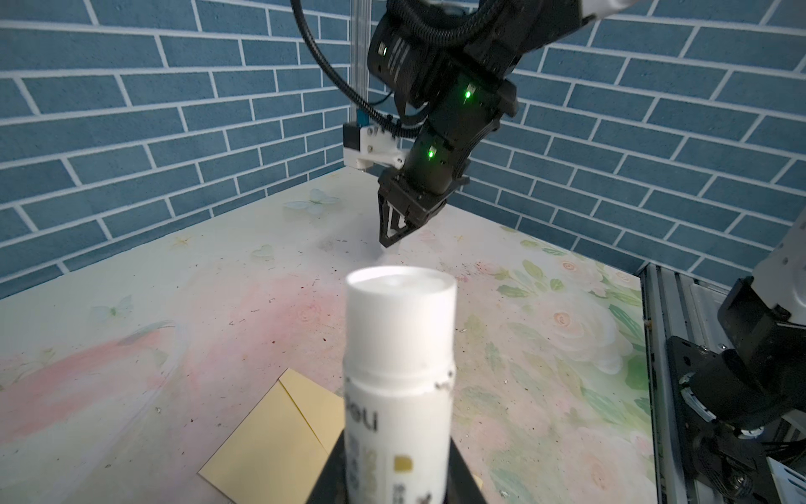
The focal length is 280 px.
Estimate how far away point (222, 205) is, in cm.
55.9
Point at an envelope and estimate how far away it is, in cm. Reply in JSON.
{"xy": [264, 468], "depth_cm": 24.9}
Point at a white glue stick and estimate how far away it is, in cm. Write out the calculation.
Location: (379, 427)
Endpoints: (344, 384), (453, 385)
Size in pixels = √((453 − 344)² + (385 − 384)²) = 109 px
Real size ≈ 2.3 cm
Distance = focal length × real size ÷ size in pixels = 280 × 2.3 ÷ 109 = 5.9 cm
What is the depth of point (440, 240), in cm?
54.7
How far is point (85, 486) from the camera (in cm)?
22.9
